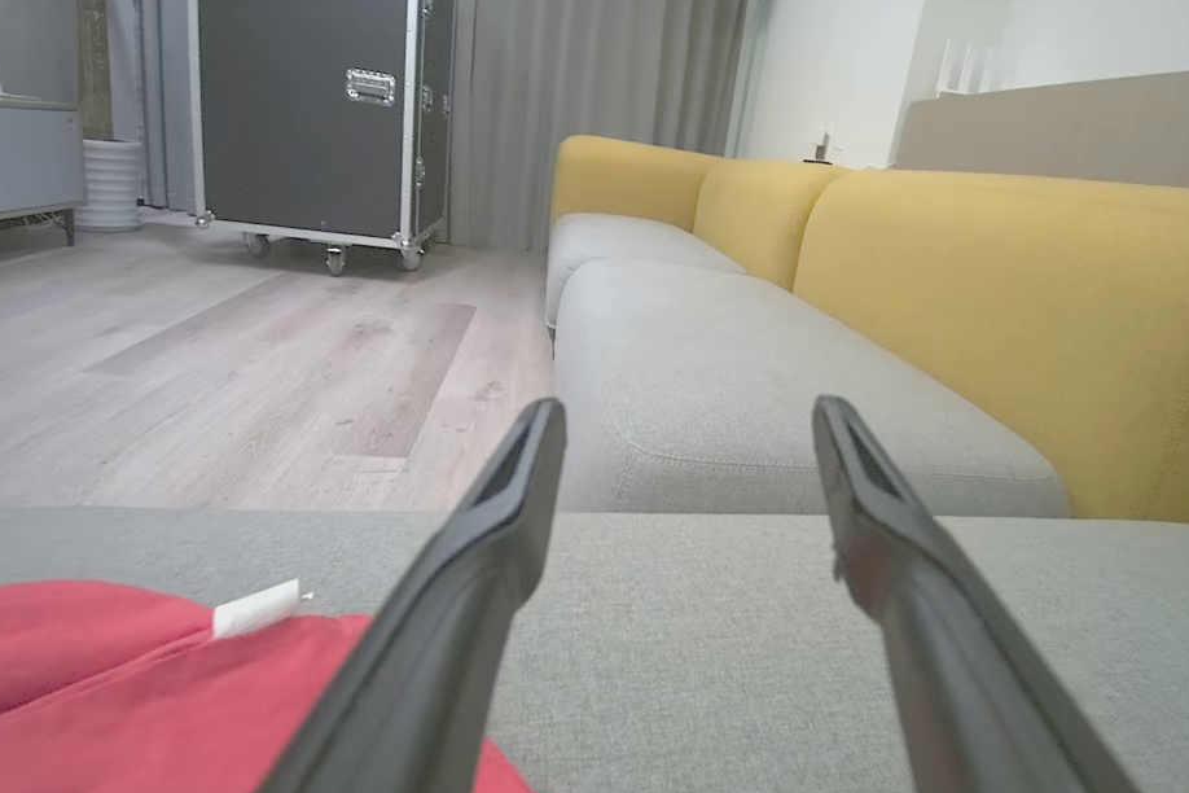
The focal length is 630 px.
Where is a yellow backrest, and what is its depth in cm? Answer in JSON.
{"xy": [1158, 321], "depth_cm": 69.8}
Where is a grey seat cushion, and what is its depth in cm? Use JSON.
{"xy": [703, 356], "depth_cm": 82.8}
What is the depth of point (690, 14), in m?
3.360
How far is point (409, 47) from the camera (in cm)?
216.8
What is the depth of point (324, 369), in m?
1.508
